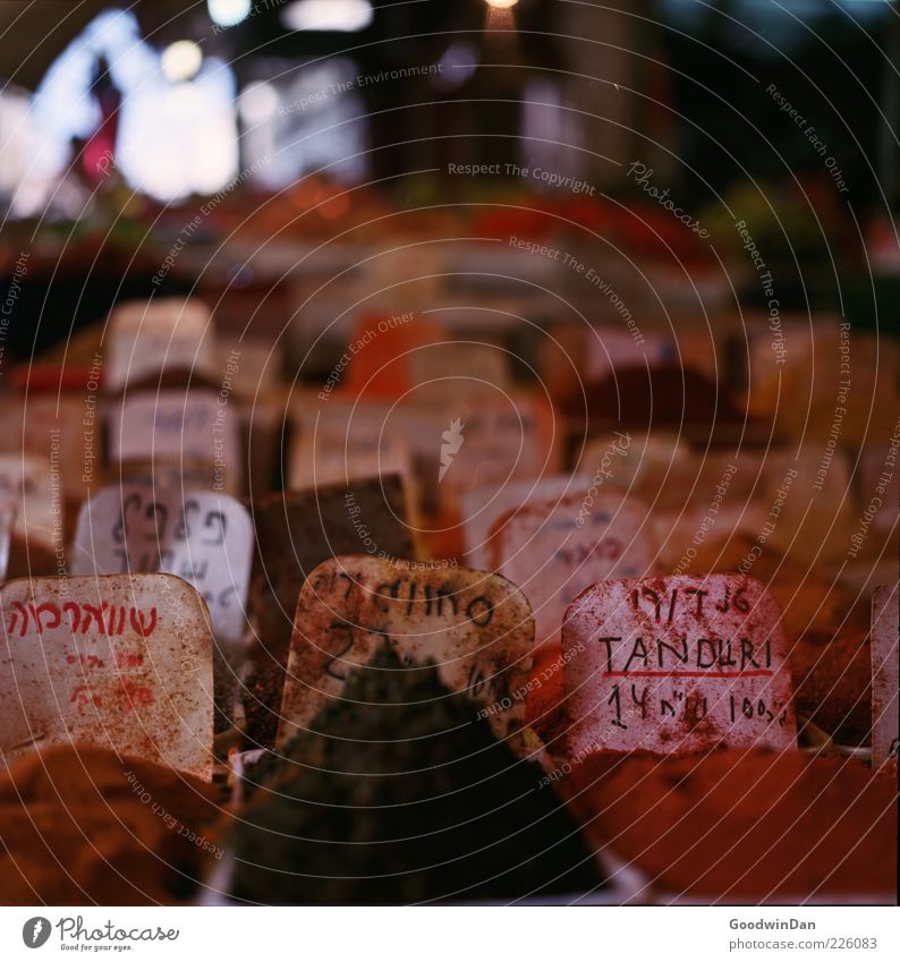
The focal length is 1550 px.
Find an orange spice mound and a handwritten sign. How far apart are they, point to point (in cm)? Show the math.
Orange spice mound: pixel (744, 823), depth ≈ 83.8 cm
Handwritten sign: pixel (414, 628), depth ≈ 88.7 cm
Offset across the image ≈ 20.5 cm
Depth offset = 88.7 − 83.8 = 4.9 cm
Straight-line distance = √(offset across the image² + depth offset²) = √(20.5² + 4.9²) = 21.1 cm
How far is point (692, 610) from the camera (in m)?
0.890
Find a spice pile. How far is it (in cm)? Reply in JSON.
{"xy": [402, 807], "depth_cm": 81.5}
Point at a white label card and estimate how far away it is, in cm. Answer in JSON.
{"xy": [676, 667], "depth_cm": 88.9}
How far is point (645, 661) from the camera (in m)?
0.888
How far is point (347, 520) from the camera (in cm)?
106.0
